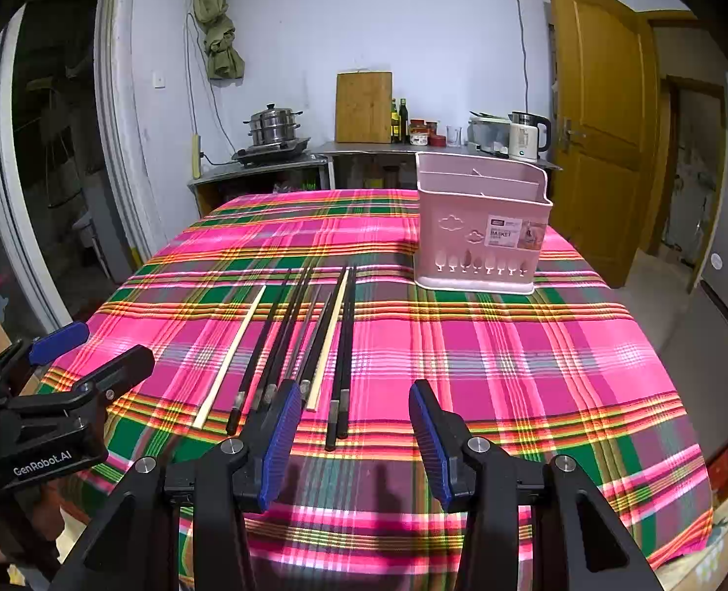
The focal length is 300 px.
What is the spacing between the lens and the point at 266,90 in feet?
4.75

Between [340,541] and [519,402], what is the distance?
0.535 feet

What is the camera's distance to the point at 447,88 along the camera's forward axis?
4.523 feet

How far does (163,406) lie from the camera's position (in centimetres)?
20.7

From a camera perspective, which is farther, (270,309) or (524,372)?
(270,309)

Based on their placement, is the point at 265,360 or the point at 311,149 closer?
the point at 265,360

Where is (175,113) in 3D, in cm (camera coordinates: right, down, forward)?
(-91.3, -92.2, 107.2)

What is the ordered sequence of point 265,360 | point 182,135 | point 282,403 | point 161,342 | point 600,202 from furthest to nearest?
1. point 600,202
2. point 182,135
3. point 161,342
4. point 265,360
5. point 282,403

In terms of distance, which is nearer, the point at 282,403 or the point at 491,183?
the point at 282,403

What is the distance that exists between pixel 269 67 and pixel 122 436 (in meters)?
1.94

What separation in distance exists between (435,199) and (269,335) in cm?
20.9

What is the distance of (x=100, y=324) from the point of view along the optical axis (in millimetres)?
304

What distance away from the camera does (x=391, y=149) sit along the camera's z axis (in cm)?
127.0

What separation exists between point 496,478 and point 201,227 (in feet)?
2.17

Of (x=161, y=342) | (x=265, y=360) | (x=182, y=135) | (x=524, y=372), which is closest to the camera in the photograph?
(x=524, y=372)

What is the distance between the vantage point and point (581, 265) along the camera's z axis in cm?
36.7

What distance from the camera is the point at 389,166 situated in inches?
61.94

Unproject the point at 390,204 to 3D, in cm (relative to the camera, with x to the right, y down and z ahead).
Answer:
(5.3, -18.4, 58.7)

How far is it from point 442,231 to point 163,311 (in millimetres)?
346

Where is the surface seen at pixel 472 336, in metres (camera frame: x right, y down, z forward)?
(0.101, 0.037, 0.267)

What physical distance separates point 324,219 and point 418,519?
48.1 cm

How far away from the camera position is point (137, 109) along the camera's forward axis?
0.84 m

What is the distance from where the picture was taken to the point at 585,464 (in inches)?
5.76
